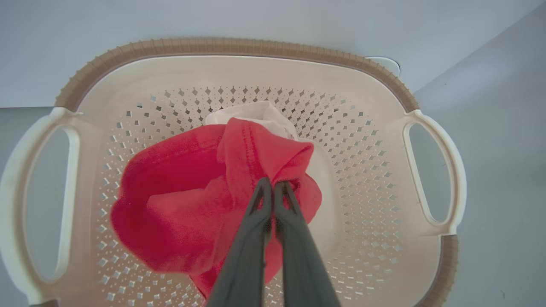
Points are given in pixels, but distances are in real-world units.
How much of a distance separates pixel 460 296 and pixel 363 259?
26.8 cm

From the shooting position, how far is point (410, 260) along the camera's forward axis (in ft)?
0.55

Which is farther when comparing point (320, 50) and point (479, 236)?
point (479, 236)

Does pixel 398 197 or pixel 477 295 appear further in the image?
pixel 477 295

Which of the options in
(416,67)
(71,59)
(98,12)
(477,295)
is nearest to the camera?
(98,12)

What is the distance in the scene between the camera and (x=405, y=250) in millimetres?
172

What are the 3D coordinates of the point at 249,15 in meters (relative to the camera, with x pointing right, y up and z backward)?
(-0.015, 0.088, -0.137)

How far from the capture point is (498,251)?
353mm

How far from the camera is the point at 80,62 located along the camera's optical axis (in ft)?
0.50

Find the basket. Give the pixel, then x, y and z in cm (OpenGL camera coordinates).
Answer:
(238, 47), at (-2.5, 7.5, -15.5)

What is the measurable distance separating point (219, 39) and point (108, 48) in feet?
0.27

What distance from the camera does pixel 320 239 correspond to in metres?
0.27

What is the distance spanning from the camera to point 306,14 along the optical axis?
14.1 cm

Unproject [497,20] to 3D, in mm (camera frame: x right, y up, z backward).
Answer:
(190, 108, -160)

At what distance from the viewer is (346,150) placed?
0.23 m

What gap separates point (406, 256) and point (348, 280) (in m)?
0.07

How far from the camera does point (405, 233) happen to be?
0.17 m

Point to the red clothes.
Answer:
(179, 205)

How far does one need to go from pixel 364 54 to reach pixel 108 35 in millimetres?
202
